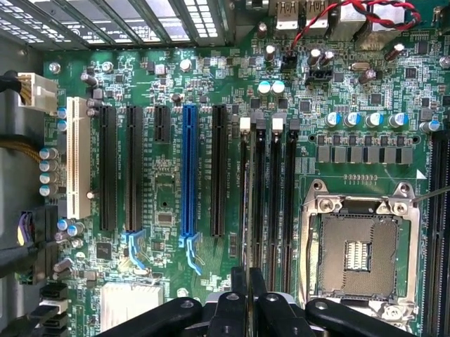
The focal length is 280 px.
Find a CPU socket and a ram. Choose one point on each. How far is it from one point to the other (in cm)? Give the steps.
CPU socket: at (358, 246), depth ≈ 18.7 cm
Ram: at (247, 210), depth ≈ 19.4 cm
Offset across the image ≈ 7.9 cm
Depth offset = 19.4 - 18.7 = 0.7 cm
Straight-line distance = √(offset across the image² + depth offset²) = √(7.9² + 0.7²) = 7.9 cm
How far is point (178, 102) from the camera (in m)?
0.199
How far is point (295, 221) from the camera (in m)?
0.192
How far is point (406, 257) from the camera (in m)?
0.185
